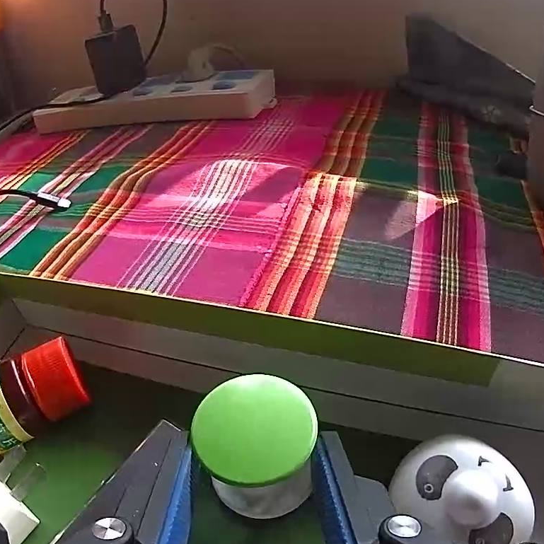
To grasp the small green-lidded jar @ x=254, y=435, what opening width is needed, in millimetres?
32 mm
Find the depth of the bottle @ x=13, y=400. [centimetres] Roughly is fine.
13 cm
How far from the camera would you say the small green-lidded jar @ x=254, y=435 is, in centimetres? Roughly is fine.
11 cm
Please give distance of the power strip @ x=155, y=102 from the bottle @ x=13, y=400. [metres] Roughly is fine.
0.32 m
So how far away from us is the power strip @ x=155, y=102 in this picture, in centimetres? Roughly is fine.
35 cm
